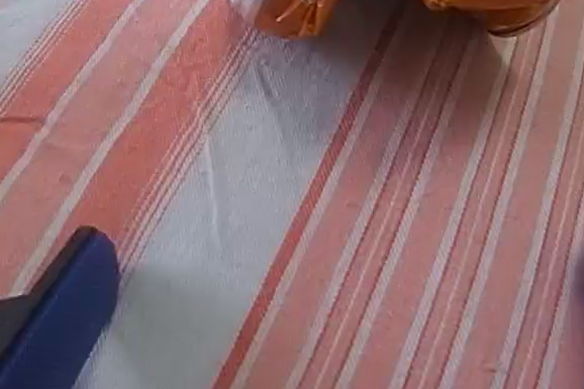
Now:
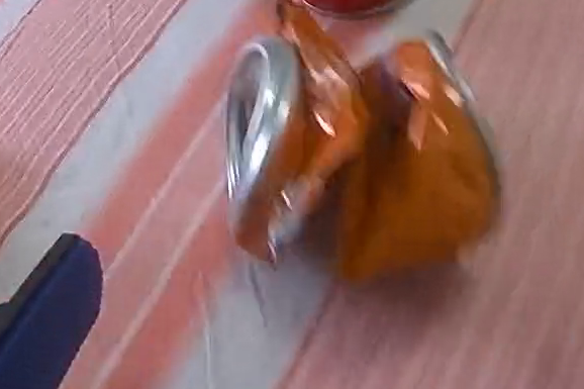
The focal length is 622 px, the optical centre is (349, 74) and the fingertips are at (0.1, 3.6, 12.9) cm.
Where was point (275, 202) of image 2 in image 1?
out of view
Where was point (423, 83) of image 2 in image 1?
out of view
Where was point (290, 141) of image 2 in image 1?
out of view
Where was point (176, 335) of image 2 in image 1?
[164, 153]
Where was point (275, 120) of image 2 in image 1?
out of view
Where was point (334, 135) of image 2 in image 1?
out of view
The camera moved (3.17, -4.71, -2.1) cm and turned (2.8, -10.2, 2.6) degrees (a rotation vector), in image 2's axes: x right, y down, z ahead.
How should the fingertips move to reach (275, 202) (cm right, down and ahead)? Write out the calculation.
Same point in image 1: out of view, so can't triangulate
Estimated depth: about 13.5 cm
Right of the camera = (x - centre x) * depth / focal length = (275 - 349) * 13.5 / 622 = -1.6 cm
Down from the camera = (y - centre y) * depth / focal length = (202 - 74) * 13.5 / 622 = 2.8 cm
From the fingertips = (right, down, depth) - fingertips = (-1.6, 2.8, 13.5) - (0.1, 3.6, 12.9) = (-1.7, -0.8, 0.6) cm
Would the fingertips close on that exact spot? maybe
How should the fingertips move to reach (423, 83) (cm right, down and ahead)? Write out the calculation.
Same point in image 1: out of view, so can't triangulate
Estimated depth: about 13.2 cm
Right of the camera = (x - centre x) * depth / focal length = (423 - 349) * 13.2 / 622 = 1.6 cm
Down from the camera = (y - centre y) * depth / focal length = (83 - 74) * 13.2 / 622 = 0.2 cm
From the fingertips = (right, down, depth) - fingertips = (1.6, 0.2, 13.2) - (0.1, 3.6, 12.9) = (1.5, -3.4, 0.3) cm
Would the fingertips close on that exact spot? no
